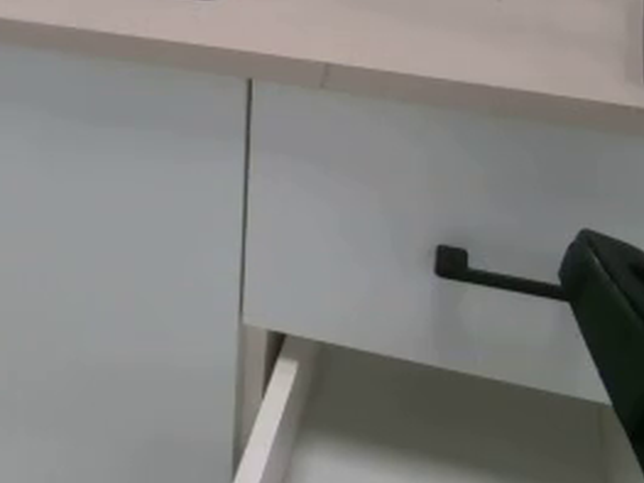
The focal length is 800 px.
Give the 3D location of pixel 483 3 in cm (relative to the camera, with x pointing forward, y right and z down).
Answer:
(57.7, 10.5, -15.8)

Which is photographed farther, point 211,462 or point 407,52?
point 211,462

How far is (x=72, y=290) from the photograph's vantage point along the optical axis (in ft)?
2.139

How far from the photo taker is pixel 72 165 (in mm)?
578

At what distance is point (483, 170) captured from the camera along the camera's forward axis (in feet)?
1.728

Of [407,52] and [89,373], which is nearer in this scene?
[407,52]

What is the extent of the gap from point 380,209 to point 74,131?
0.221 metres

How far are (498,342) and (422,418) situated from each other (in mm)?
227

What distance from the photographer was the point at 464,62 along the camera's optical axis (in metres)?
0.500

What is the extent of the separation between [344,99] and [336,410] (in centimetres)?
38.0

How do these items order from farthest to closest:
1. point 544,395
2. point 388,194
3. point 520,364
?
point 544,395 > point 520,364 > point 388,194

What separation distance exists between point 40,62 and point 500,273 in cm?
33.7

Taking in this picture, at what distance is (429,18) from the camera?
550 millimetres

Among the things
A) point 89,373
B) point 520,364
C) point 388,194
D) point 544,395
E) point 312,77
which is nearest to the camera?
point 312,77

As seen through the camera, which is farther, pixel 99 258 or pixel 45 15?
pixel 99 258

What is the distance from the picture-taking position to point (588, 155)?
0.509 meters

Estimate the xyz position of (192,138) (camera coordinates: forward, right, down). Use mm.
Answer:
(547, -90, -69)

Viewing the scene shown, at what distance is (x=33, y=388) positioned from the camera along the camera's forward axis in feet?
2.414

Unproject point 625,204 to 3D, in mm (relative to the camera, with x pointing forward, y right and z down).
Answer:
(524, 181, -21)

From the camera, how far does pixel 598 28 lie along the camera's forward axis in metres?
0.556

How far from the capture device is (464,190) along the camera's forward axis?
53.7cm

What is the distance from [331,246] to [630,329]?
46.2 cm

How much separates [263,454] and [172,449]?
0.187m
